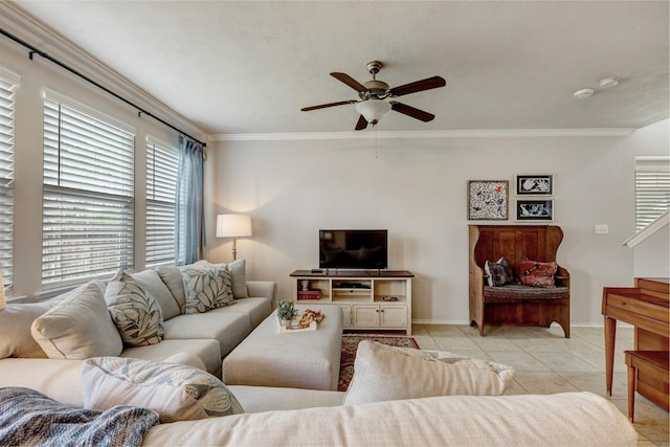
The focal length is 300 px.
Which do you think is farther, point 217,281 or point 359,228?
point 359,228

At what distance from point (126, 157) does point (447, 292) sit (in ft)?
12.8

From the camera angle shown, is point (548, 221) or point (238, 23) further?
point (548, 221)

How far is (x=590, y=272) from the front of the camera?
385cm

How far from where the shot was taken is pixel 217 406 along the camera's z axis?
0.75m

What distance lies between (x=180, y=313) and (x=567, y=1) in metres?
3.54

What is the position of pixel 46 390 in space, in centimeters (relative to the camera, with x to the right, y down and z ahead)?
(-114, 66, 119)

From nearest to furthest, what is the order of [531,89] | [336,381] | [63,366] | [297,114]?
[63,366] < [336,381] < [531,89] < [297,114]

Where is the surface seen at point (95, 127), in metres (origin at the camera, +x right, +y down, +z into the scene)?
(-1.96, -0.79, 2.47)

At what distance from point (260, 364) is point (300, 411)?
4.36ft

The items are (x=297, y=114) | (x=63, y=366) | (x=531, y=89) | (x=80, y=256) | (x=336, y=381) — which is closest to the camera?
(x=63, y=366)

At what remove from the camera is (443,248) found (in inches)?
156

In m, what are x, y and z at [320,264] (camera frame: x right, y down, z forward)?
(-0.18, 0.51, 3.79)

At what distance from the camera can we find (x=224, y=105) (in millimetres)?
3111

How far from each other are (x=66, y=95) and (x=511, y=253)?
184 inches

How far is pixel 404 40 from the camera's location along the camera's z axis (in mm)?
1996

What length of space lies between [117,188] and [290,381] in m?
2.28

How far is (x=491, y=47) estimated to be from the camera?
6.86ft

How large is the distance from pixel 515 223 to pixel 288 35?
138 inches

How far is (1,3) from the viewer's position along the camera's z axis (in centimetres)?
170

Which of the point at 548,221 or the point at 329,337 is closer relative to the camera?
the point at 329,337

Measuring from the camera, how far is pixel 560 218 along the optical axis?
3895 millimetres

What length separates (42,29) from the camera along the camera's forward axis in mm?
1893
